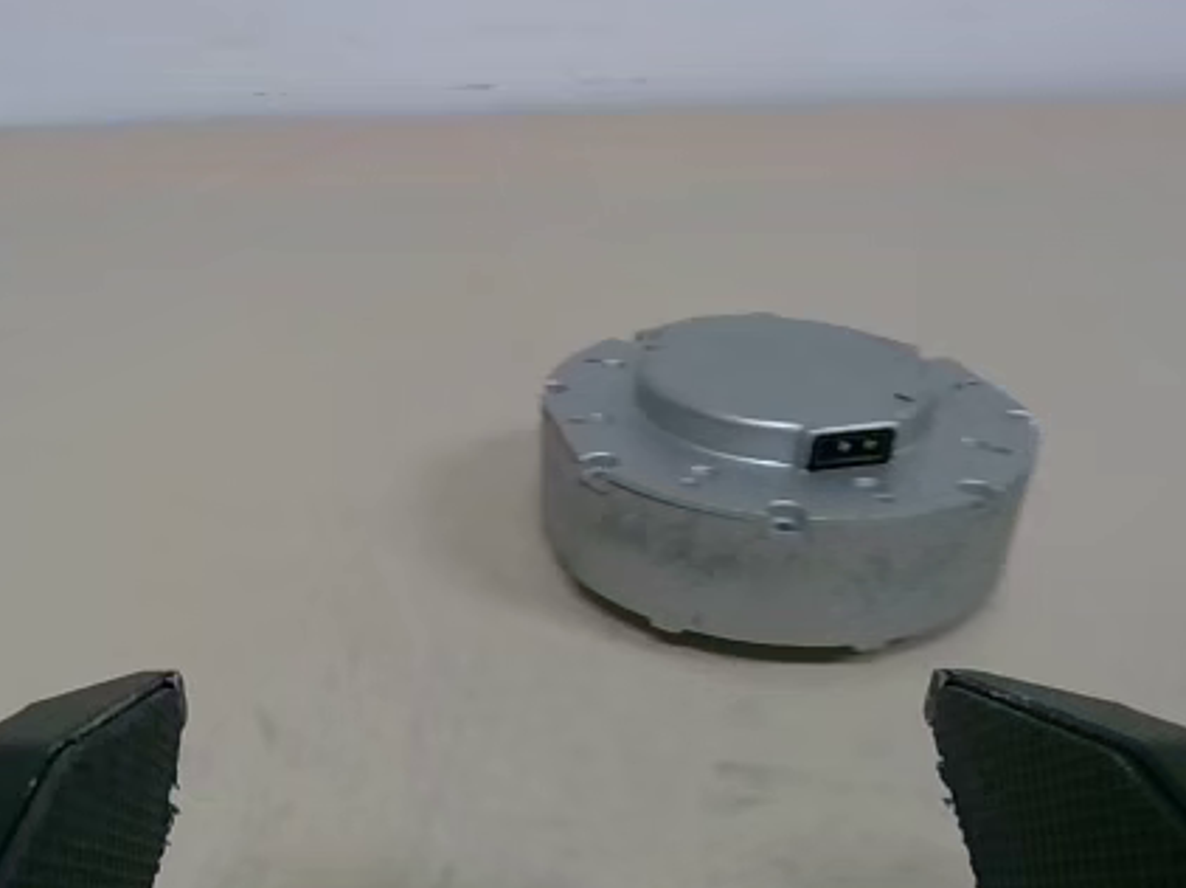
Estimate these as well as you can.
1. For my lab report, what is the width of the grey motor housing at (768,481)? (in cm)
The grey motor housing at (768,481): about 8.2 cm.
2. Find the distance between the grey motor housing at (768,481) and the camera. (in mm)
The camera is 181 mm from the grey motor housing at (768,481).
